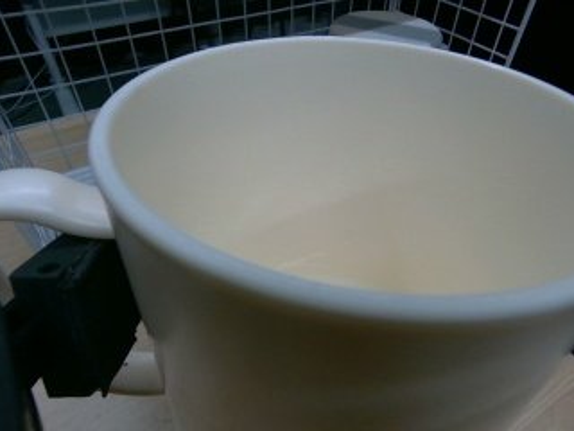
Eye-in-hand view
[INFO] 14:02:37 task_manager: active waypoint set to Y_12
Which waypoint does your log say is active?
Y_12
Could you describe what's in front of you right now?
A large cream mug fills most of my view, and its inside looks empty. A dark gripper part is at the left by its handle. Behind it are white wire mesh panels and a dim background.
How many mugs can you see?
Just one
Measure the straight-line distance from the mug at (375, 223) to the spot at (384, 175). [centimetres] Leave out the unit.
1.9
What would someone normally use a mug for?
Drinking hot drinks
